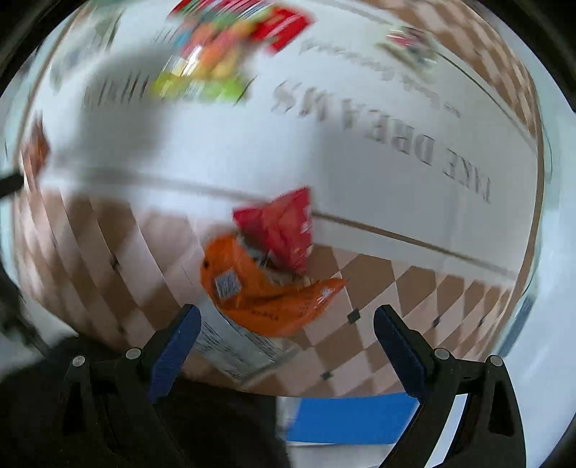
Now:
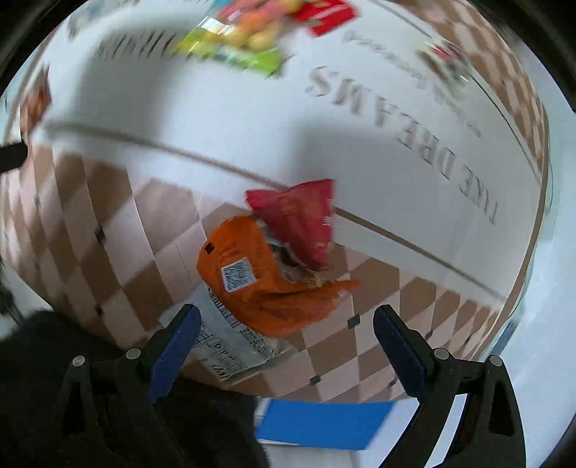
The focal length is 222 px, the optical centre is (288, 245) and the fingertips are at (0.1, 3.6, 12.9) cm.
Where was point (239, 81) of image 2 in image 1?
[212, 111]
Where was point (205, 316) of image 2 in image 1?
[212, 324]
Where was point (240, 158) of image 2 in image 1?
[224, 180]
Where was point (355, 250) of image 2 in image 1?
[344, 249]
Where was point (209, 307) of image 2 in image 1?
[215, 316]
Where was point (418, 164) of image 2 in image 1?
[394, 156]
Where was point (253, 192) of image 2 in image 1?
[238, 209]
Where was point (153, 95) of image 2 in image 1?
[141, 134]
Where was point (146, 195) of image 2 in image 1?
[149, 223]
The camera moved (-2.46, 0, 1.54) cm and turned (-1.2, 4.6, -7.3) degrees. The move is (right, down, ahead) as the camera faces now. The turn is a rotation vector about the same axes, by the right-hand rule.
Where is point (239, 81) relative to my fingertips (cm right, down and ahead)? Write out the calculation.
Match in image 1: (212, 111)
Lens distortion: large, but it has little effect on this depth
Corrected for the turn = (212, 111) rotated by (1.2, -4.6, 7.3) degrees = (209, 90)
Parallax in x = 209 − 239 = -30 px
Pixels from centre = 209 − 288 = -79 px
Depth = (focal length × move right − pixels from centre × move ahead) ÷ parallax = (222 × (-2.46) − (-79) × 1.54) ÷ (-30) = (-546.12 − (-121.66)) ÷ (-30) = -424.46 ÷ (-30) = 14.1 cm
Right of the camera ≈ -4.0 cm
Down from the camera ≈ -13.3 cm
From the fingertips = (right, down, depth) − fingertips = (-4.0, -13.3, 14.1) − (0.1, 3.6, 12.9) = (-4.1, -16.9, 1.2) cm
Is that point where the fingertips would close? no
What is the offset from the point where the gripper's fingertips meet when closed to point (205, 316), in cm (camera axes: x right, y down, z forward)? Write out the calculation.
Match in image 1: (212, 324)
Lens distortion: small
Corrected for the turn = (212, 324) rotated by (1.2, -4.6, 7.3) degrees = (183, 310)
Parallax in x = 183 − 205 = -22 px
Pixels from centre = 183 − 288 = -105 px
Depth = (focal length × move right − pixels from centre × move ahead) ÷ parallax = (222 × (-2.46) − (-105) × 1.54) ÷ (-22) = (-546.12 − (-161.7)) ÷ (-22) = -384.42 ÷ (-22) = 17.5 cm
Right of the camera ≈ -7.2 cm
Down from the camera ≈ 6.2 cm
From the fingertips = (right, down, depth) − fingertips = (-7.2, 6.2, 17.5) − (0.1, 3.6, 12.9) = (-7.3, 2.6, 4.6) cm
Is that point where the fingertips would close? no
